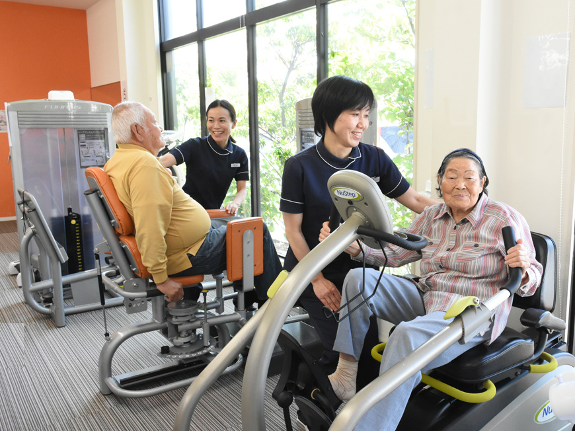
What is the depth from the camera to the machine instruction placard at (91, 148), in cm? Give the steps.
Edge pixels: (91, 129), (91, 166)
Real size parallel to the image plane ≈ 30.1 cm
Apparent size = 166 - 129 = 37 px
Focal length ≈ 490 px
Distance from the camera = focal length · real size / apparent size = 490 · 30.1 / 37 = 398.6 cm
